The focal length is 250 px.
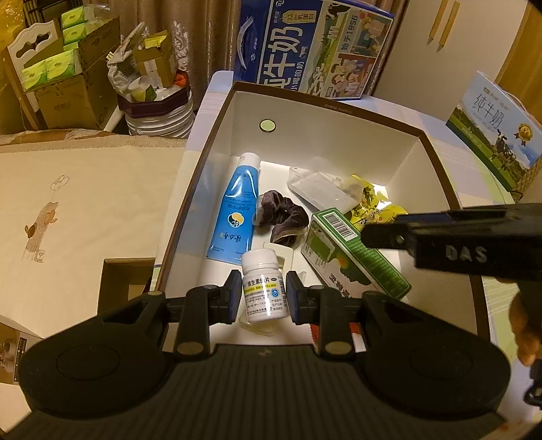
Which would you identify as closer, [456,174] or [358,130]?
[358,130]

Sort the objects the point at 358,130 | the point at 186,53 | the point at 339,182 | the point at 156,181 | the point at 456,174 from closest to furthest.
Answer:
the point at 358,130 < the point at 339,182 < the point at 456,174 < the point at 156,181 < the point at 186,53

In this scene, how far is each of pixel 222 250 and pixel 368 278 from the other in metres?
0.147

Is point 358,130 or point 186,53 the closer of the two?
point 358,130

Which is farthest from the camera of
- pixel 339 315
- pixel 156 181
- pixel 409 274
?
pixel 156 181

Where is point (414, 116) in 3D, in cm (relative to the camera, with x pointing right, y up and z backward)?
(38.0, 25.0, -52.7)

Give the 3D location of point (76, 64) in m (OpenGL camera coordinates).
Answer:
(-0.609, 0.484, -0.529)

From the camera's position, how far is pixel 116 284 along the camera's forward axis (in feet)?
1.307

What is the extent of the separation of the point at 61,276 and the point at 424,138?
761 mm

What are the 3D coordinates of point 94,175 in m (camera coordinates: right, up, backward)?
(-0.520, 0.119, -0.631)

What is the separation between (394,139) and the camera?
0.281 metres

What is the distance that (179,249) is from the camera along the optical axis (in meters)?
0.150

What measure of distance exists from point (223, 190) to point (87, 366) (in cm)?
26.3

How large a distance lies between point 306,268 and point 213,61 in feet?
4.606

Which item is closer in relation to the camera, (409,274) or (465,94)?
(409,274)

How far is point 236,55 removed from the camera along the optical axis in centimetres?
38.6

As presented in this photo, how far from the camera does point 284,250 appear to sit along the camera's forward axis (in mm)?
243

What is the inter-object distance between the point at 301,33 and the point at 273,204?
0.280 meters

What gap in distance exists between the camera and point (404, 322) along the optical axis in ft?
0.243

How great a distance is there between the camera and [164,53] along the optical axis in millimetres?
705

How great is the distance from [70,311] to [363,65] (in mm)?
825

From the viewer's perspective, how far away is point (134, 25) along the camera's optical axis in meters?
0.992

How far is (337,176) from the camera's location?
348 millimetres
